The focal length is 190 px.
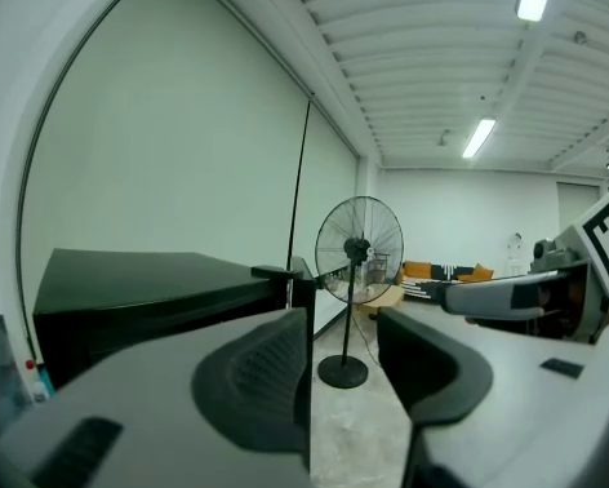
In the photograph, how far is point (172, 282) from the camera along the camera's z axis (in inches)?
10.41

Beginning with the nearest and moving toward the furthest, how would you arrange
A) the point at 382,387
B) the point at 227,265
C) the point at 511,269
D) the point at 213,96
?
1. the point at 227,265
2. the point at 213,96
3. the point at 382,387
4. the point at 511,269

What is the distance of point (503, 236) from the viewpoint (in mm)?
2490

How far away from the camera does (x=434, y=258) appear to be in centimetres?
323.5

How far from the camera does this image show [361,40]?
1.114 m

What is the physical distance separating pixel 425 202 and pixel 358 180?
1.515 meters

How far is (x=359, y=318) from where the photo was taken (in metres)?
2.506

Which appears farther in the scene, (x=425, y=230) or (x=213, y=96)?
(x=425, y=230)

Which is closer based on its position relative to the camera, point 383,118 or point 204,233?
point 204,233

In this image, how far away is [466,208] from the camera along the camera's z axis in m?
2.873

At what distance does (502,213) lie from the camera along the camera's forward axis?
248.7cm

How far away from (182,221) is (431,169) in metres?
4.143

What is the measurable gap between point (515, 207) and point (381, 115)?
3.157 meters

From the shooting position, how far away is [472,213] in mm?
2809

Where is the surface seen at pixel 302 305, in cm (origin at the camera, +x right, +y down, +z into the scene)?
(-0.5, 11.9, 37.9)

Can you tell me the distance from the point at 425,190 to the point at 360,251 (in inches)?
118.37

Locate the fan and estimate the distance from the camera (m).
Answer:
(359,254), 1.335 m

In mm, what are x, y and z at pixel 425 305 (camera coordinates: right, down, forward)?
(1971, 1100, 2858)
